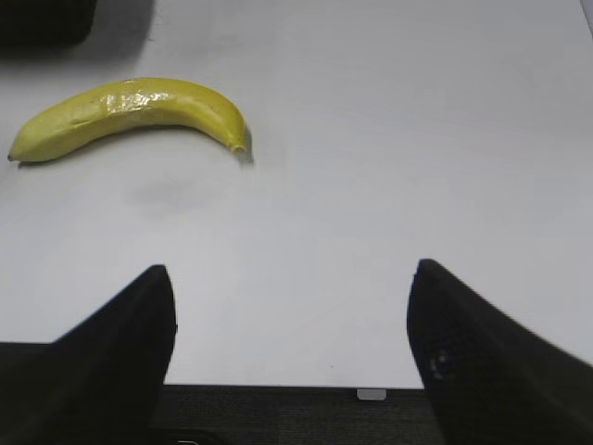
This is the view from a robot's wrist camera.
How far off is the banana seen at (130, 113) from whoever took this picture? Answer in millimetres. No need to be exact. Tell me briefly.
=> Seen from the camera, the banana seen at (130, 113) lies at a depth of 355 mm.
